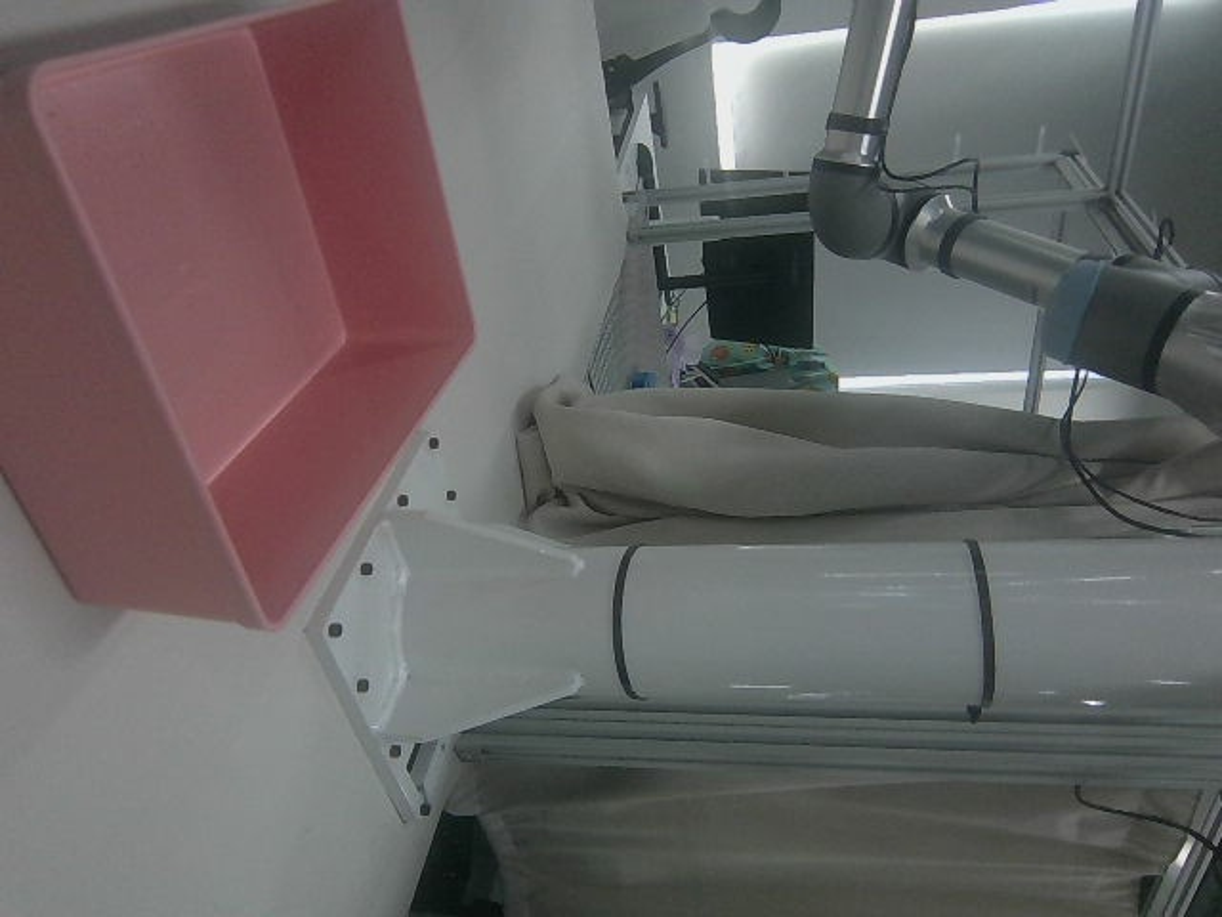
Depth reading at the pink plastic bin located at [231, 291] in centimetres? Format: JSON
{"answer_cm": 53}

